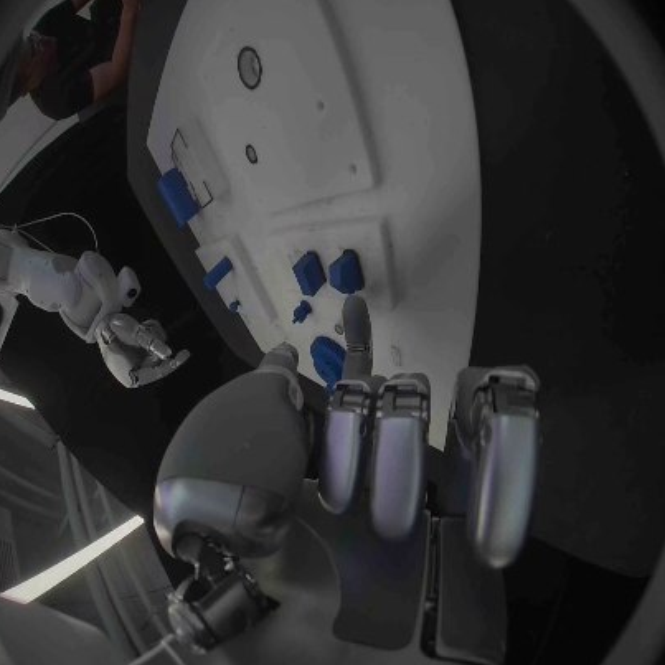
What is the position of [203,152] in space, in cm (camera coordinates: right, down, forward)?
(-11.7, -13.9, 16.6)

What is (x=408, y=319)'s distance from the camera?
0.16 meters

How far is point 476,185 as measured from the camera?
0.270 ft

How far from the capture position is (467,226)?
95 mm

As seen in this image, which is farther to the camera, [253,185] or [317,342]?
[317,342]

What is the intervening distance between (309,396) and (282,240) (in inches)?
13.07

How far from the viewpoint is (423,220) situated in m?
0.11

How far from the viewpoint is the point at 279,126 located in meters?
0.11

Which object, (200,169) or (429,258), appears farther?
(200,169)

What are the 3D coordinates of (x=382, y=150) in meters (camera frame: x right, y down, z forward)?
(0.026, -0.073, 0.100)

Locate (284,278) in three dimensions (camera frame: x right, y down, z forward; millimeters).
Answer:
(-47, -43, 216)

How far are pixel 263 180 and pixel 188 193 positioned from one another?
0.555ft

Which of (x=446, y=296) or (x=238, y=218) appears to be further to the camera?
(x=238, y=218)

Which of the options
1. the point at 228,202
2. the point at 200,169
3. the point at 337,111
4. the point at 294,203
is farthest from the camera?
the point at 228,202

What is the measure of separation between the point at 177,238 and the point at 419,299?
1.744ft

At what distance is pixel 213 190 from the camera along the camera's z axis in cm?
18.2

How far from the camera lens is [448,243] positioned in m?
0.11

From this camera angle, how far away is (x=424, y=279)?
12.9 cm

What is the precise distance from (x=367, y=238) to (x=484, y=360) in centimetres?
10.3

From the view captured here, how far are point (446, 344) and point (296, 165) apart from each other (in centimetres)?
13.5

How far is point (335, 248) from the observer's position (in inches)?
5.87

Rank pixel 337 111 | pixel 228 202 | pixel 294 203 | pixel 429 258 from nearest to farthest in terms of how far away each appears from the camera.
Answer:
pixel 337 111
pixel 429 258
pixel 294 203
pixel 228 202

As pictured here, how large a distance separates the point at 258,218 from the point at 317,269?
0.08 meters
